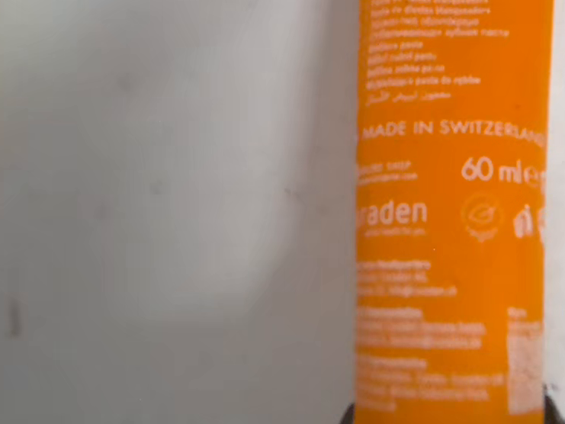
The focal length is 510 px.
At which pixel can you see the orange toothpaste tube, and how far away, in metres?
(457,78), 0.078 metres

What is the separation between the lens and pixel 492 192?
0.076 meters

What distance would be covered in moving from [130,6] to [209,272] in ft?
0.204

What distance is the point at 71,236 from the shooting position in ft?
0.458

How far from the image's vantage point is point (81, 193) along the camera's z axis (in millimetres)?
139

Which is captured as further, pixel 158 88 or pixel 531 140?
pixel 158 88

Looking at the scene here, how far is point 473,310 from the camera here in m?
0.076

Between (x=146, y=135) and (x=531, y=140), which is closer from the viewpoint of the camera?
(x=531, y=140)

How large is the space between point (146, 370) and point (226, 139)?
0.167 feet

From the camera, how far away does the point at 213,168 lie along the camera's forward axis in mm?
128

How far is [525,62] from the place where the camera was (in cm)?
7.6

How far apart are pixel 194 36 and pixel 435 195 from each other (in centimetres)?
7.6

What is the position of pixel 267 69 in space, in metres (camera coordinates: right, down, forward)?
(-0.003, -0.031, 0.122)

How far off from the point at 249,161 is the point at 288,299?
31mm

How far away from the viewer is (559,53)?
0.098 meters

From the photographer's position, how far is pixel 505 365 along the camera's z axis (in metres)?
0.075

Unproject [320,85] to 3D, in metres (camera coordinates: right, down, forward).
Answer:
(0.009, -0.028, 0.118)

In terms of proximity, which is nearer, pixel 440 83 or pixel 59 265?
pixel 440 83
